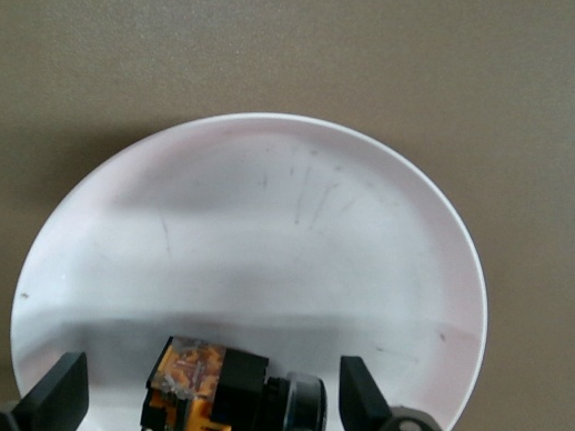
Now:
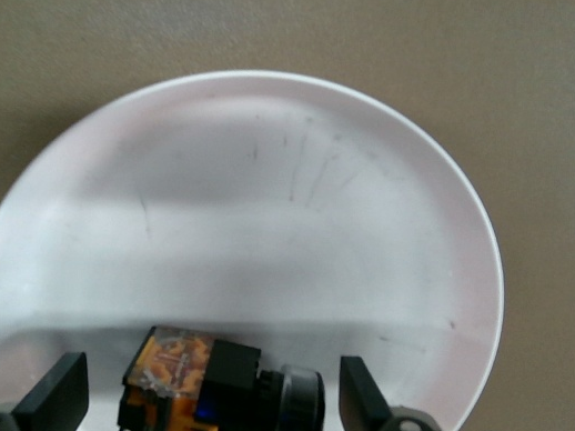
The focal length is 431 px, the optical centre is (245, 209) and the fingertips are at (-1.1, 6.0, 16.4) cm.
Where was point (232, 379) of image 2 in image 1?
[243, 384]
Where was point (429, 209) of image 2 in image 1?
[420, 233]
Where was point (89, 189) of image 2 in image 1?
[117, 212]
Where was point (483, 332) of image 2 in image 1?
[470, 345]
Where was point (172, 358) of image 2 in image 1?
[189, 365]
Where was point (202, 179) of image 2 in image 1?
[217, 204]
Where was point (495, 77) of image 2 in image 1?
[478, 115]
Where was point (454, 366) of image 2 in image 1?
[444, 374]
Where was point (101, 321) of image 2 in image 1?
[125, 323]
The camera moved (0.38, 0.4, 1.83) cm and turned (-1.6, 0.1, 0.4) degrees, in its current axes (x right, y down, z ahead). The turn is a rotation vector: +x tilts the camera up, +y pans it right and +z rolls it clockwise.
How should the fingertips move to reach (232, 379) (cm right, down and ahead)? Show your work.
Match in image 1: (243, 384)
Lens distortion: small
Without the rotation = (243, 384) rotated by (1.6, -0.1, -0.4) degrees = (243, 370)
Disparity in x = 243 - 232 = 11 px
Pixels from centre = 243 - 245 = -2 px
Depth = (focal length * move right - pixels from centre * move ahead) / disparity = (431 * 0.38 - (-2) * 1.83) / 11 = (163.78 - (-3.66)) / 11 = 167.44 / 11 = 15.2 cm
Right of the camera = (x - centre x) * depth / focal length = (232 - 245) * 15.2 / 431 = -0.5 cm
Down from the camera = (y - centre y) * depth / focal length = (379 - 209) * 15.2 / 431 = 6.0 cm
From the fingertips = (right, down, depth) - fingertips = (-0.5, 6.0, 15.2) - (-1.1, 6.0, 16.4) = (0.6, 0.0, -1.2) cm
Would closing now pinch that exact spot? yes
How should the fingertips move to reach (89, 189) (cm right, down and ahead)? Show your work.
Match in image 1: (117, 212)
Lens distortion: small
Without the rotation = (117, 212) rotated by (1.6, -0.1, -0.4) degrees = (116, 201)
Disparity in x = 116 - 89 = 27 px
Pixels from centre = 116 - 245 = -129 px
Depth = (focal length * move right - pixels from centre * move ahead) / disparity = (431 * 0.38 - (-129) * 1.83) / 27 = (163.78 - (-236.07)) / 27 = 399.85 / 27 = 14.8 cm
Right of the camera = (x - centre x) * depth / focal length = (89 - 245) * 14.8 / 431 = -5.4 cm
Down from the camera = (y - centre y) * depth / focal length = (189 - 209) * 14.8 / 431 = -0.7 cm
From the fingertips = (right, down, depth) - fingertips = (-5.4, -0.7, 14.8) - (-1.1, 6.0, 16.4) = (-4.3, -6.7, -1.6) cm
Would closing now pinch that exact spot? no
